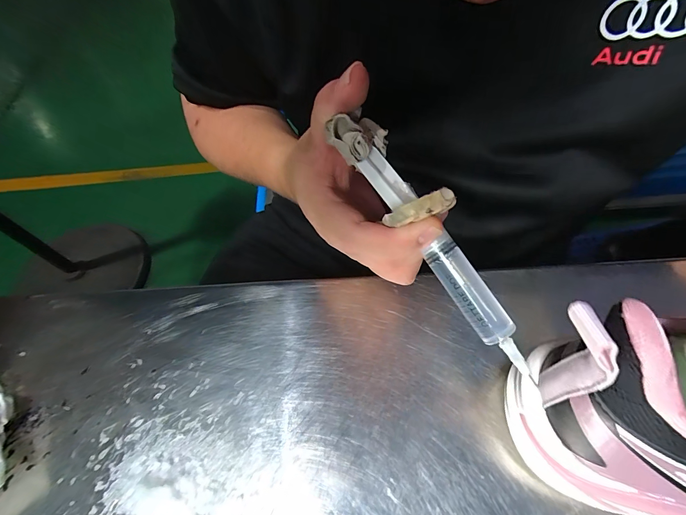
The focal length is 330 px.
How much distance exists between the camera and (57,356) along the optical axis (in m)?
0.211

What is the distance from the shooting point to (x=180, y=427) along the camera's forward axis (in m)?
0.189

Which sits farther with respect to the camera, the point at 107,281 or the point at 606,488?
the point at 107,281

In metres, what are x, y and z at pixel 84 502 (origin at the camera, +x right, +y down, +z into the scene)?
(-0.135, 0.128, 0.172)

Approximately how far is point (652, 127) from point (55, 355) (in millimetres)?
399

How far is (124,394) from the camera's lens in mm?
199

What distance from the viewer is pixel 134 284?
970 millimetres

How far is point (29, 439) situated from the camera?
0.187 meters

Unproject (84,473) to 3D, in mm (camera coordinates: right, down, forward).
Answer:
(-140, 117, 178)

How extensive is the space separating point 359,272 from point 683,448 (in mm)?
343

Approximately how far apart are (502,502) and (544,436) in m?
0.046

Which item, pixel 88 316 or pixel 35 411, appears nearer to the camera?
pixel 35 411

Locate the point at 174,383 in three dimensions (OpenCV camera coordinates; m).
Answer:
(-0.104, 0.078, 0.203)

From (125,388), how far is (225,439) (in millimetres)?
72

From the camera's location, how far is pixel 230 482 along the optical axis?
6.89 inches

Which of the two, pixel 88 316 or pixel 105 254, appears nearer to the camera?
pixel 88 316

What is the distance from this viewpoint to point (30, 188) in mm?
932

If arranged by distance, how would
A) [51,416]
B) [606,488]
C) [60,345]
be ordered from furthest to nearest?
[60,345], [51,416], [606,488]

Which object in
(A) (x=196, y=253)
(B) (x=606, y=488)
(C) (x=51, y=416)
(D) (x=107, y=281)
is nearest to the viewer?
(B) (x=606, y=488)

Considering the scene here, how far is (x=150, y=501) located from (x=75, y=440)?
0.204 ft

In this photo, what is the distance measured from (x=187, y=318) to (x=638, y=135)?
1.038 ft

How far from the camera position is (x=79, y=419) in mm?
193

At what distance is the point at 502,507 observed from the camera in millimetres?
167
